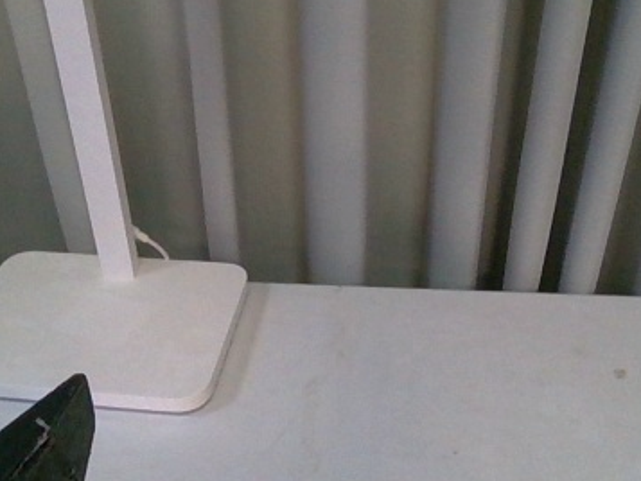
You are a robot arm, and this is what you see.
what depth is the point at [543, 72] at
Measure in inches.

Estimated at 20 inches.

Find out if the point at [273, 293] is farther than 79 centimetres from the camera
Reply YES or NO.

NO.

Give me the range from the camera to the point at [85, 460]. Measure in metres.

About 0.10 metres.

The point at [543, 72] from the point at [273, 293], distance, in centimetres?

Around 27 centimetres.

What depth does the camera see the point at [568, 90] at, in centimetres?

Approximately 51 centimetres.

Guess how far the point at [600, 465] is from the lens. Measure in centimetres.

That's 43 centimetres.

